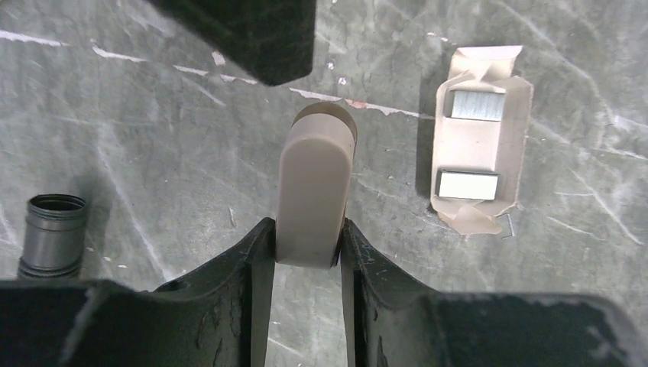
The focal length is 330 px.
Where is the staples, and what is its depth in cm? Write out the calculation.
Location: (468, 184)
Edges: (438, 183), (496, 187)
Apparent size = sqrt((496 - 438)^2 + (187 - 183)^2) = 58 px
Actual size: about 2.7 cm
Distance from the camera = focal length * actual size / apparent size = 330 * 2.7 / 58 = 15.4 cm
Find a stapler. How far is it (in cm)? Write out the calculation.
Location: (313, 191)
Edges: (280, 179), (348, 190)
Apparent size = sqrt((348 - 280)^2 + (190 - 179)^2) = 69 px
Actual size: about 2.1 cm
Distance from the camera = focal length * actual size / apparent size = 330 * 2.1 / 69 = 10.0 cm
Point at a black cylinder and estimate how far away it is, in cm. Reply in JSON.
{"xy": [52, 233], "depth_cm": 15.5}
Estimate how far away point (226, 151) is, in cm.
16.7
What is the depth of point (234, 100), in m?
0.16
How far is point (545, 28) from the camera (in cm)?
14.8
